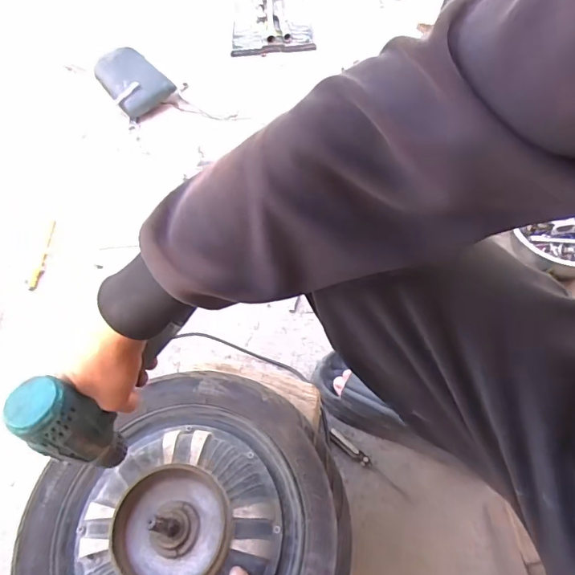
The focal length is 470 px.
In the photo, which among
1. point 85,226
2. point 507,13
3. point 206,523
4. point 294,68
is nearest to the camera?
point 507,13

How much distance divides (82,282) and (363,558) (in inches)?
25.70

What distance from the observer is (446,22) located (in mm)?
224

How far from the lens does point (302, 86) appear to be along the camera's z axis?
1.303m

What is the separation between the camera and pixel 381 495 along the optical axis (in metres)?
0.649

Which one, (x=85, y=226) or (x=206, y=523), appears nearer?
(x=206, y=523)

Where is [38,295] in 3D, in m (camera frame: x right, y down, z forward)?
(-0.456, 0.014, 0.860)

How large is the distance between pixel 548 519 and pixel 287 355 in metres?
0.471

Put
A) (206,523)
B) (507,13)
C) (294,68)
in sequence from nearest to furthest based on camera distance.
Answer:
(507,13) → (206,523) → (294,68)

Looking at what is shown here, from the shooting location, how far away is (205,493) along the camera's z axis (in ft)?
1.653

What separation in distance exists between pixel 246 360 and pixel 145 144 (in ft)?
1.946

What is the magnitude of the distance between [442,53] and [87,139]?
1118 millimetres

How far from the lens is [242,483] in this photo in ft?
1.655

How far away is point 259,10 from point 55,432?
1289 millimetres

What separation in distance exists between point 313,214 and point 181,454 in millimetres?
353

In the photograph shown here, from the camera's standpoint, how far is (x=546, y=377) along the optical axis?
37.1cm

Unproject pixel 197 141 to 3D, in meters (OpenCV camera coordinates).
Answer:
(-0.204, -0.328, 1.059)

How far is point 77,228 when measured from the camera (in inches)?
37.86

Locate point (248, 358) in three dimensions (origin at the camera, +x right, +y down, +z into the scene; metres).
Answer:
(-0.064, 0.116, 0.769)

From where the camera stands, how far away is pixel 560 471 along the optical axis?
359mm

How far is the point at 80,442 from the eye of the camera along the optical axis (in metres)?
0.408

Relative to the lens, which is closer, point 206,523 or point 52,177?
point 206,523

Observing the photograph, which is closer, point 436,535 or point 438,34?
point 438,34
